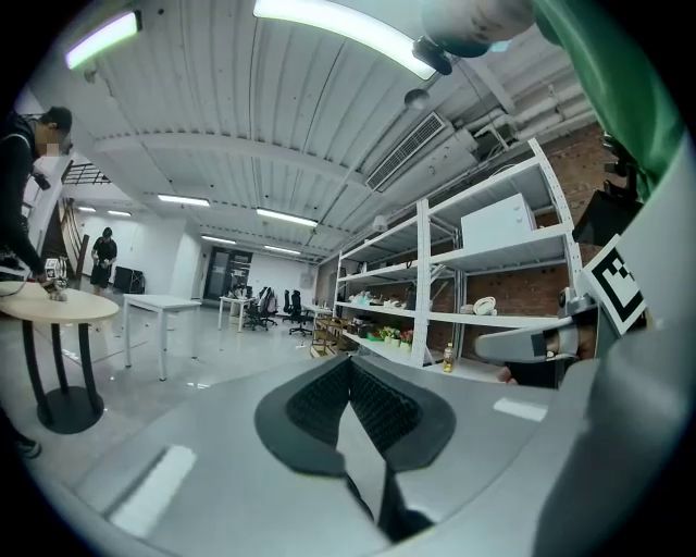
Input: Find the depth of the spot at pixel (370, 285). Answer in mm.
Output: About 3031mm
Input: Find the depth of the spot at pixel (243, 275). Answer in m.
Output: About 5.296m
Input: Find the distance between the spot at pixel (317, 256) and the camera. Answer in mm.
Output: About 5844mm
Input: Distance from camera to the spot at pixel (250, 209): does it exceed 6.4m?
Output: No
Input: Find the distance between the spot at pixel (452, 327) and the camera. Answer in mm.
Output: About 1397mm
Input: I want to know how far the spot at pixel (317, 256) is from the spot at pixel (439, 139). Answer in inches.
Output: About 200.8in
